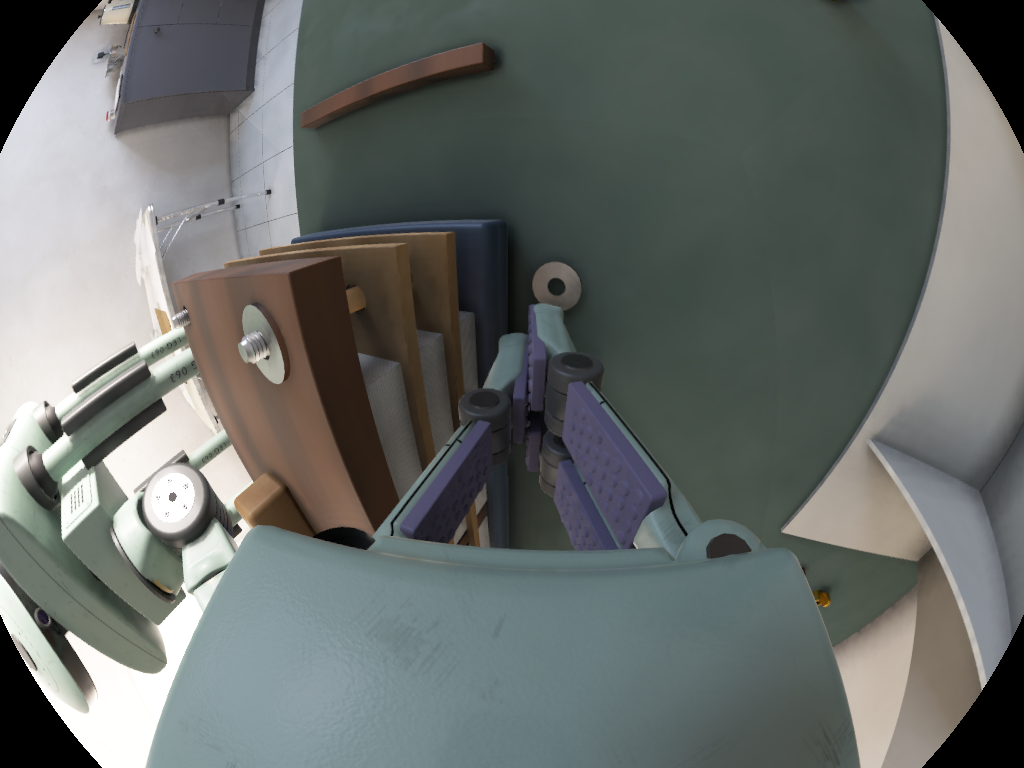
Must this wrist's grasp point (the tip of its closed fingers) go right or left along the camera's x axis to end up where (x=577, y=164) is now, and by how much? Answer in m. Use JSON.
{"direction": "right", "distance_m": 0.022}

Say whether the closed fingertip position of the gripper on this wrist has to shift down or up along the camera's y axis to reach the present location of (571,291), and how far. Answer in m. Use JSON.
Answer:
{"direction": "up", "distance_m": 0.038}

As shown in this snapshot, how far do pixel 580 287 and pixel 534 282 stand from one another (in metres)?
0.023

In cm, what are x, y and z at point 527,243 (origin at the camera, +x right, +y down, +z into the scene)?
(0.7, -6.6, 15.0)

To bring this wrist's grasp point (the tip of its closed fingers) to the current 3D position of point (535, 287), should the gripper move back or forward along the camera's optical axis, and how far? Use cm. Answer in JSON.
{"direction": "forward", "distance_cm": 2.7}

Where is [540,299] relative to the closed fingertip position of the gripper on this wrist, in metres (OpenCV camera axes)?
(0.007, -0.036, 0.029)

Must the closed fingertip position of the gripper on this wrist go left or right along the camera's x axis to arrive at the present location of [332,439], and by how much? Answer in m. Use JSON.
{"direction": "left", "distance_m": 0.056}

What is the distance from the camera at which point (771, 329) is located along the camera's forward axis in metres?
0.120

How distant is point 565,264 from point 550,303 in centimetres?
2.1

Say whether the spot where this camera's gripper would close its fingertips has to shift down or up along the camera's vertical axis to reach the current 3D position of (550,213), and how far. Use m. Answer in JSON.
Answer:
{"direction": "up", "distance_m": 0.072}

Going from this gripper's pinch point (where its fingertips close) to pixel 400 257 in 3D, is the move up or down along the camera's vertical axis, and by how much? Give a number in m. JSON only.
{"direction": "up", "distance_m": 0.032}

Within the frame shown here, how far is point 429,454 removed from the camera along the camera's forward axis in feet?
0.429

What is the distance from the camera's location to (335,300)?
74 mm

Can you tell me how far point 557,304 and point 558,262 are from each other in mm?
20

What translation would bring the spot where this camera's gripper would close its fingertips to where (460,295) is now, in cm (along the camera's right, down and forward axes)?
(-3.0, -3.5, 1.8)

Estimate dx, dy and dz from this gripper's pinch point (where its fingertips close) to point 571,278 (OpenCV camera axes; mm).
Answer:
(21, -43, 18)

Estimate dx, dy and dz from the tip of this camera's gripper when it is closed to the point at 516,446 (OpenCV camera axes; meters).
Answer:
(-0.004, 0.045, 0.086)

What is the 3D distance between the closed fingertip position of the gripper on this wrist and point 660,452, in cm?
9.8

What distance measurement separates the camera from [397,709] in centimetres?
2.0

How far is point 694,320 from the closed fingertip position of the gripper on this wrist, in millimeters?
79
